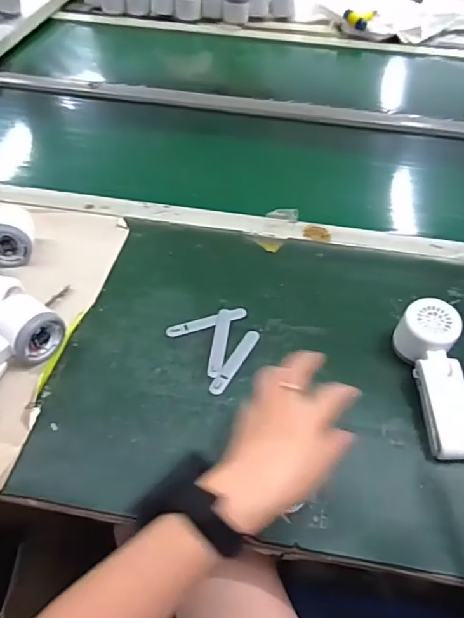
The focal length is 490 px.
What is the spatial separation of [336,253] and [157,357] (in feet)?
0.935

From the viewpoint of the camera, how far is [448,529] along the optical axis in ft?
1.354

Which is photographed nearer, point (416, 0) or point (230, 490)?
point (230, 490)

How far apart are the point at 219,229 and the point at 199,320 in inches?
6.58

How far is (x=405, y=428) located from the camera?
47.8 centimetres

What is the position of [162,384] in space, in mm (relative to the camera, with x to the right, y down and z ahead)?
(-74, 82, 515)

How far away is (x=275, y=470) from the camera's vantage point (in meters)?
0.342

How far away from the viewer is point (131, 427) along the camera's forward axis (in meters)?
0.481

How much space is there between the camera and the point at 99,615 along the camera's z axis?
0.985 feet

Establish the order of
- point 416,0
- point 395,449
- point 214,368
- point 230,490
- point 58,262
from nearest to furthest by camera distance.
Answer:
point 230,490
point 395,449
point 214,368
point 58,262
point 416,0

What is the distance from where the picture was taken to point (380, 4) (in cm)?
126.1

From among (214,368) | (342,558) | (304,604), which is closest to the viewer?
(342,558)

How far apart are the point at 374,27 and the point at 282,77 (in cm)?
88.4

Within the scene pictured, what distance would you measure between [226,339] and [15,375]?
0.750 feet

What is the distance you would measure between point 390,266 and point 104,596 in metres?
0.517

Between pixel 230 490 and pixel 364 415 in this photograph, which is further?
pixel 364 415

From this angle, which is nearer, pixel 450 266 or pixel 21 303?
pixel 21 303

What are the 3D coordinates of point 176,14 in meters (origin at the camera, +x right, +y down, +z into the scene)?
(-0.131, -0.695, 1.256)

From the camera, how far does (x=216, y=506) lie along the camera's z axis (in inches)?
12.48

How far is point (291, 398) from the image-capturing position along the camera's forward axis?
381mm

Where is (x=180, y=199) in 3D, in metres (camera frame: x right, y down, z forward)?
(-0.214, -0.448, 2.113)

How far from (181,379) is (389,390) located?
22.1 cm

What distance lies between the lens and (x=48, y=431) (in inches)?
18.67
